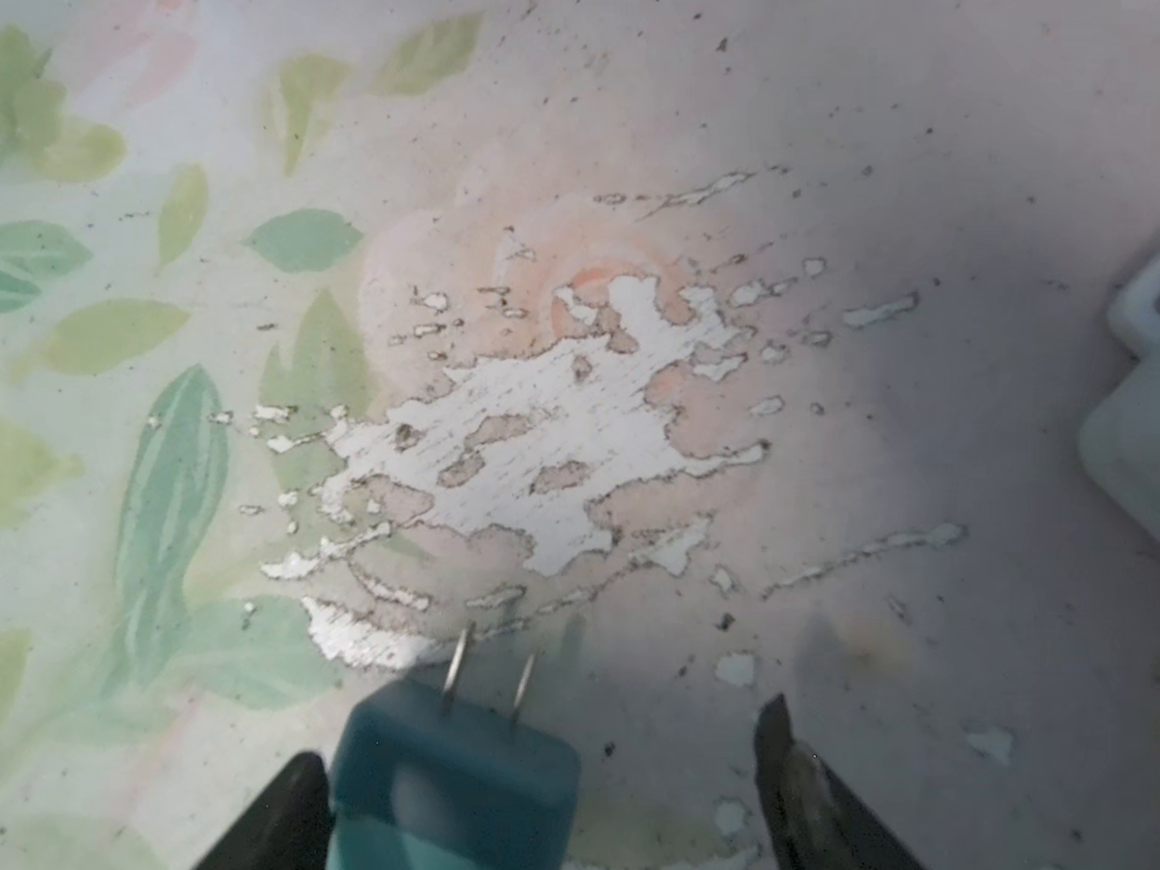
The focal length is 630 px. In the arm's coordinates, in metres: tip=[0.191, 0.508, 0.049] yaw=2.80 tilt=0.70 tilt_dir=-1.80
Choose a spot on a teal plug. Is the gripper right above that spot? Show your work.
Teal plug: pixel (454, 803)
Going straight down, the gripper lands at: (543, 758)
Offset right in the image ≈ -0.013 m
Offset up in the image ≈ -0.005 m
Image right, in the arm's axes = (cos(yaw), sin(yaw)) = (cos(2.80), sin(2.80)) = (-0.942, 0.335)
Image up, in the arm's axes = (-sin(yaw), cos(yaw)) = (-0.335, -0.942)
Move = offset right · image right + offset up · image up = -0.013 · (-0.942, 0.335) + (-0.005) · (-0.335, -0.942) = (0.014, 0.000) m
Target = tip + move = (0.191, 0.508) + (0.014, 0.000) = (0.205, 0.508) m
Distance to move = √(0.014² + 0.000²) = 0.014 m
Lined up (within 0.02 m)? 0.014 < 0.02, so yes
